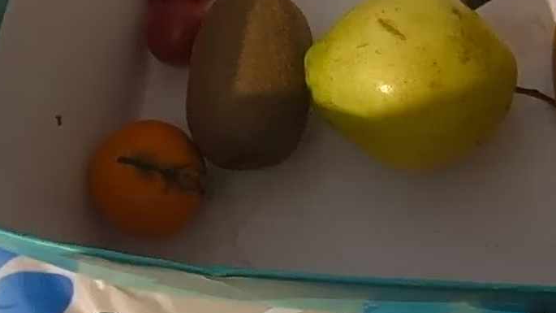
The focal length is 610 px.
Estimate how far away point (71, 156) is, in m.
0.194
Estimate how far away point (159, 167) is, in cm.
19.6
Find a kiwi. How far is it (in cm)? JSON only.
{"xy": [246, 92], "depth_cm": 20.0}
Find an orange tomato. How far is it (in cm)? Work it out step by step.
Location: (147, 173)
Opposite edges: (105, 140), (191, 217)
Apparent size = sqrt((191 - 105)^2 + (217 - 140)^2) = 115 px
Actual size ≈ 4.0 cm
Depth = focal length * actual size / apparent size = 610 * 4.0 / 115 = 21.2 cm
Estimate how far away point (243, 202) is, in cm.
22.7
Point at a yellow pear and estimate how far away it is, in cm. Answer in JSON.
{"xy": [413, 77], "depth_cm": 17.7}
